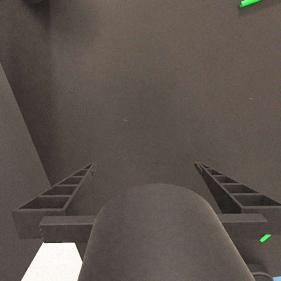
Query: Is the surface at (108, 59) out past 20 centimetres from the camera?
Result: Yes
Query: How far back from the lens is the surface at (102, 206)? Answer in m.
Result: About 0.322 metres
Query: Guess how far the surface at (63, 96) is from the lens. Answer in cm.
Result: About 25.5 centimetres
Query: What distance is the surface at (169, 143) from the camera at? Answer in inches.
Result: About 11.1 inches
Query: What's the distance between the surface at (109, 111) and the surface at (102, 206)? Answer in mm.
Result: About 178 millimetres
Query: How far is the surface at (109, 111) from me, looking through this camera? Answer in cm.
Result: About 26.3 centimetres
